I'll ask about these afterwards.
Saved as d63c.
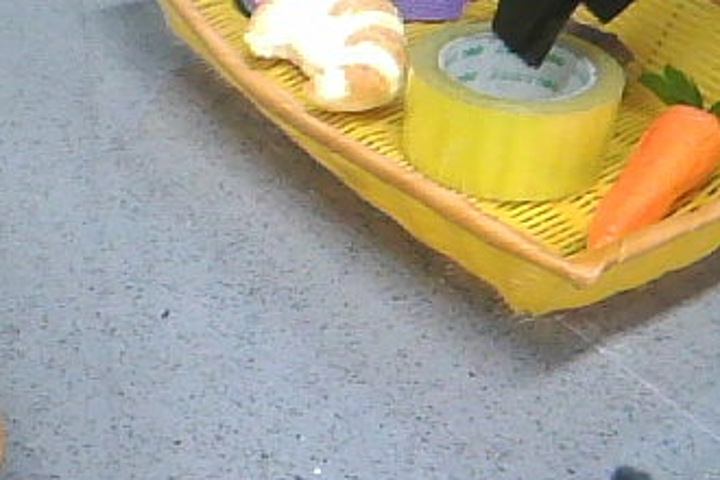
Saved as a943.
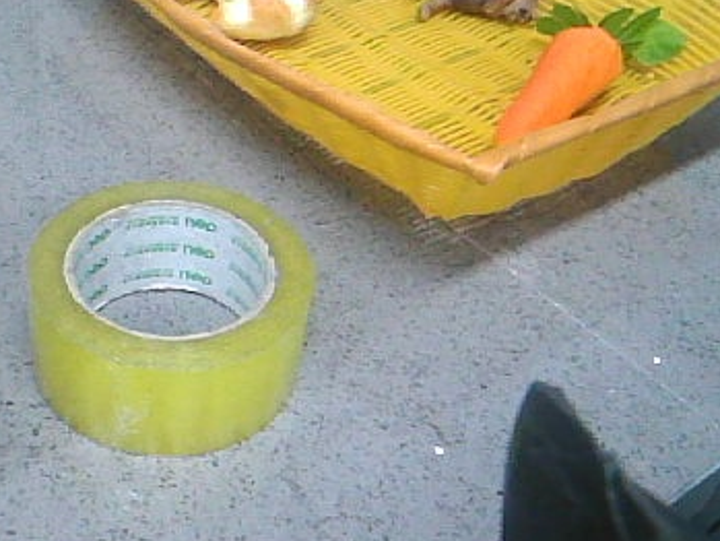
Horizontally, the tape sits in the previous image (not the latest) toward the right.
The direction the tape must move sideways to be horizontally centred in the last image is right.
